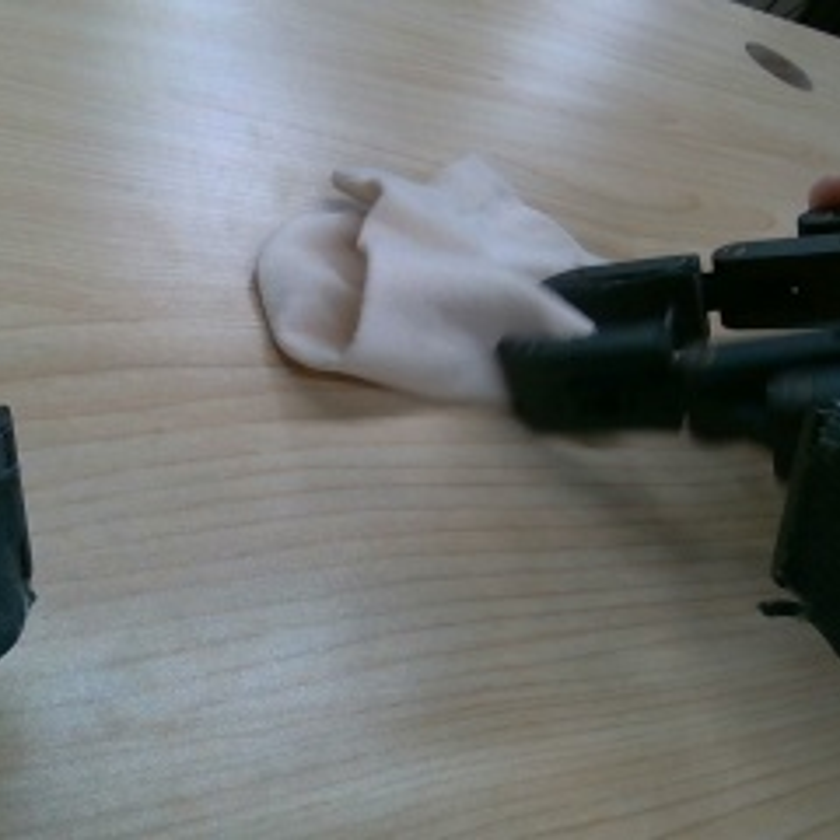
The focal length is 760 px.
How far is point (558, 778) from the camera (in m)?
0.14
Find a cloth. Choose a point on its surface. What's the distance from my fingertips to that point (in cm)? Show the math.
Where the fingertips would meet: pixel (387, 470), depth ≈ 11.4 cm
Cloth: pixel (400, 274), depth ≈ 18.5 cm
Ahead = object depth - fingertip depth = 18.5 - 11.4 = 7.1 cm
Right of the fingertips ≈ 0.9 cm
Down from the fingertips ≈ -4.3 cm
Straight-line distance = √(ahead² + right² + down²) = √(7.1² + 0.9² + (-4.3)²) = 8.3 cm
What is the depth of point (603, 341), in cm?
17.0
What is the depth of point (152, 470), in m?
0.15
